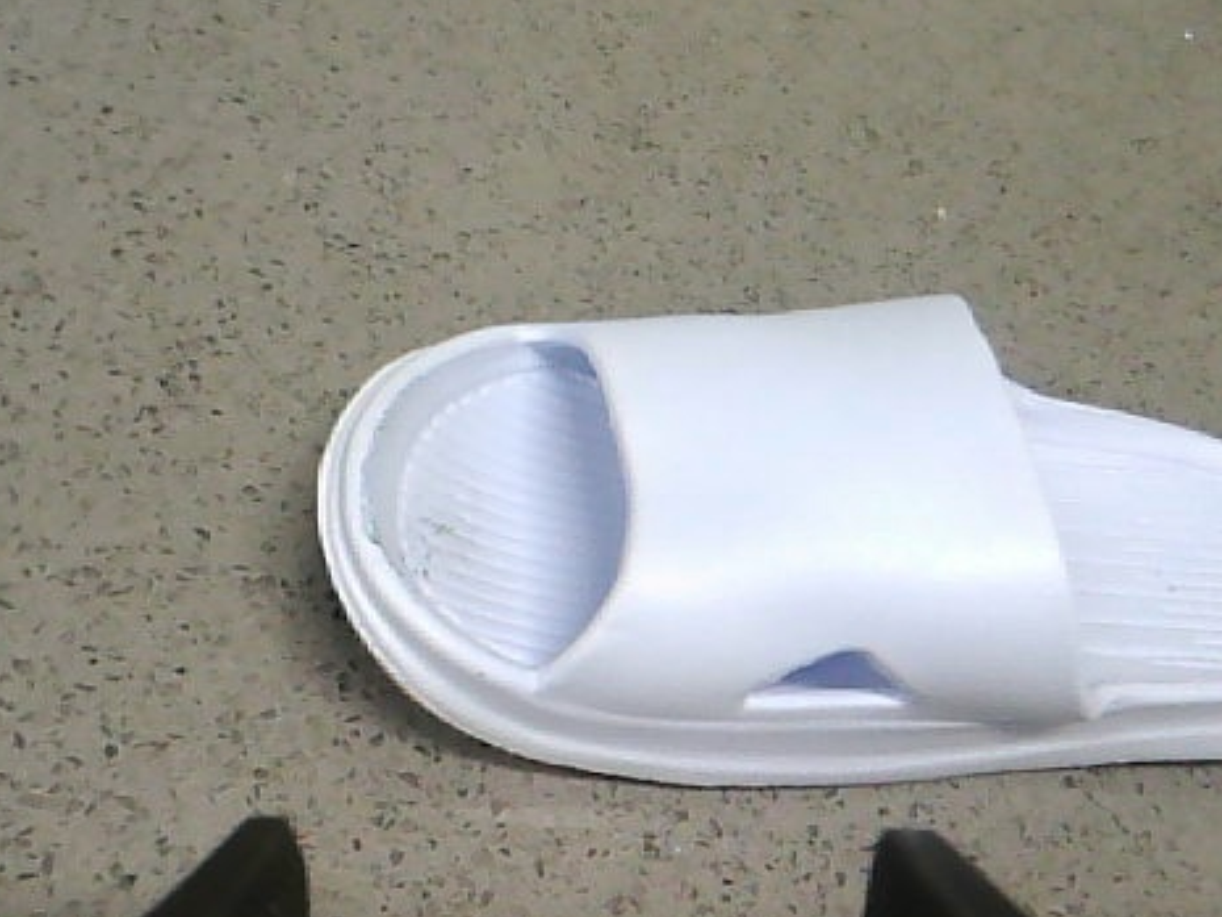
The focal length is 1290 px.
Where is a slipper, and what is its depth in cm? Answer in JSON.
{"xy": [705, 547], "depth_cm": 21.5}
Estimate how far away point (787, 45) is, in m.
0.391
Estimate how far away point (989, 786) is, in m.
0.266
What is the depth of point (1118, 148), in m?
0.424
